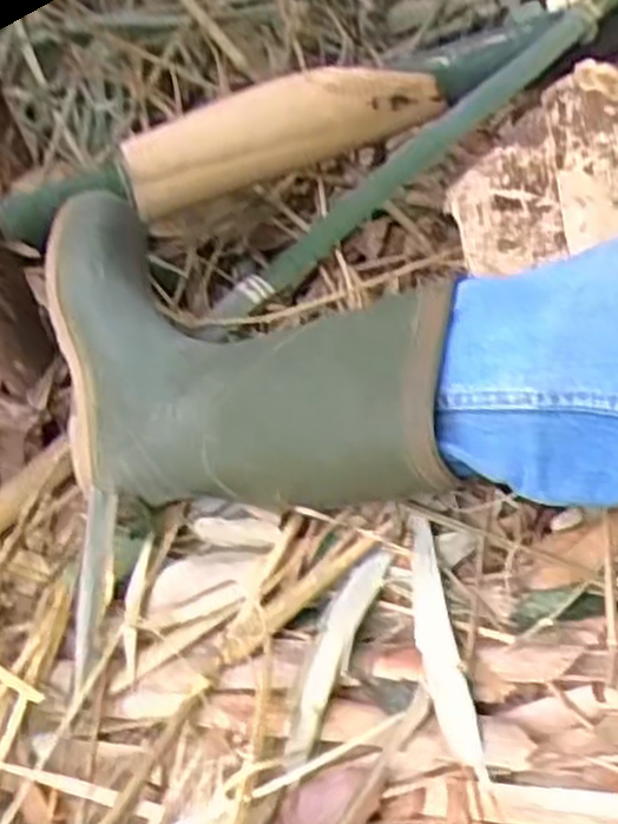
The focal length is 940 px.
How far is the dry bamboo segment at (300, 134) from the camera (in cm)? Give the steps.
Edges: (128, 180), (432, 75)
Physical span ≈ 28.8 cm
Span in pixels = √((432 - 128)² + (180 - 75)²) = 322 px
Distance = focal length × physical span / span in pixels = 940 × 28.8 / 322 = 84.1 cm
